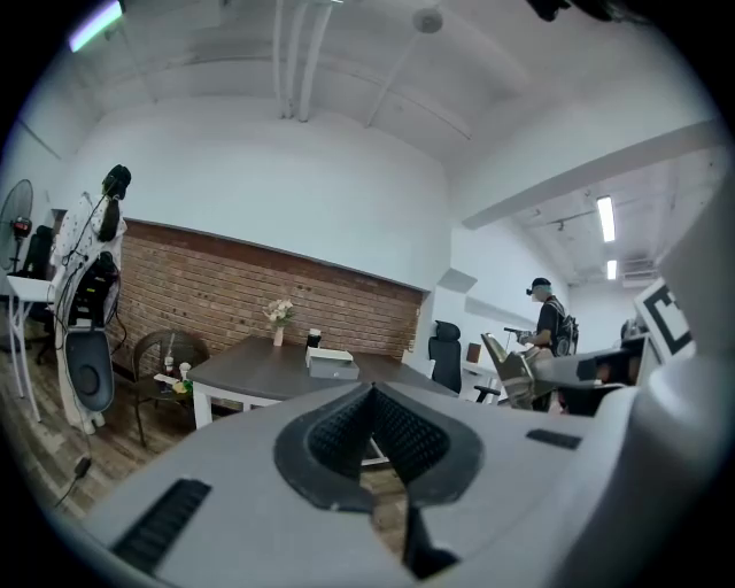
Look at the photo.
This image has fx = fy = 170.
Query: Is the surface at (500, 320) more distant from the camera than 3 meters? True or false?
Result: false
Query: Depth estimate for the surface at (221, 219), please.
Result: 0.99 meters
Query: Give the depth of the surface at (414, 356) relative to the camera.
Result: 1.32 meters
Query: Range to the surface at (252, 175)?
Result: 1.07 meters
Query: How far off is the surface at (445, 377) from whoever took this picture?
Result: 1.28 meters
